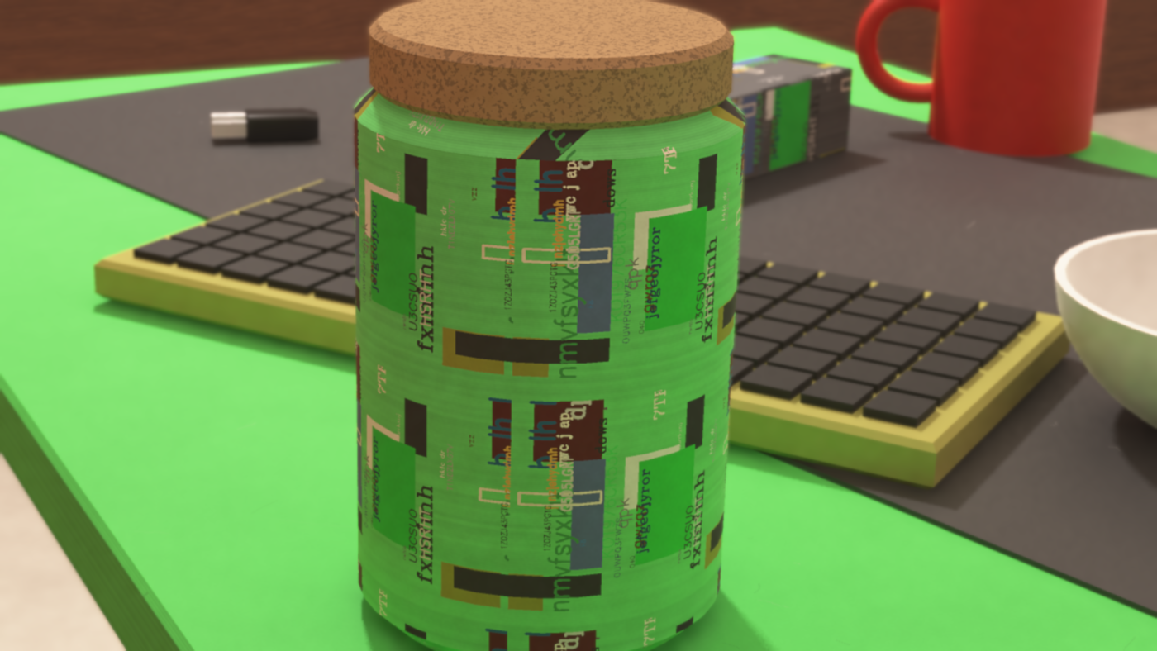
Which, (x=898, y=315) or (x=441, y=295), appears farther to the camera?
(x=898, y=315)

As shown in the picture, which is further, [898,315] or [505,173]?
[898,315]

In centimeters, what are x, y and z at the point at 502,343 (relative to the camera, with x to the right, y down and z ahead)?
(-1.6, 0.4, 42.1)

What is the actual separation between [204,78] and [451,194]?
640mm

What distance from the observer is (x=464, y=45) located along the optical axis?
0.416 meters

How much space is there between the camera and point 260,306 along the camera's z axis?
2.127ft

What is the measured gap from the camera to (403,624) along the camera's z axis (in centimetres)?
45.5

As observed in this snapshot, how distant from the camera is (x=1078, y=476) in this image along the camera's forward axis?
0.562 meters

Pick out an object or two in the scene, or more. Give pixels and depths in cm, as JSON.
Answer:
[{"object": "plug", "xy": [268, 125], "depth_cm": 88.9}, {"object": "mug", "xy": [1001, 73], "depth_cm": 89.9}]

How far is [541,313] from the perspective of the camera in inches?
16.45

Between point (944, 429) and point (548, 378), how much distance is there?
172 millimetres

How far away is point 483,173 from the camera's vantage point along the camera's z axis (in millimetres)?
410

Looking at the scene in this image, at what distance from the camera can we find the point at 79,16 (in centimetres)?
302.6

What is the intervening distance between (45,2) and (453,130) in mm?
2729

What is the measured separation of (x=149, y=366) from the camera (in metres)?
0.628

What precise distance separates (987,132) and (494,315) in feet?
1.763

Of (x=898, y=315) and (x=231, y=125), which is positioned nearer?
(x=898, y=315)

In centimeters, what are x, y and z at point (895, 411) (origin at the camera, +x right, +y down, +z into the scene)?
(8.9, 2.4, 55.9)
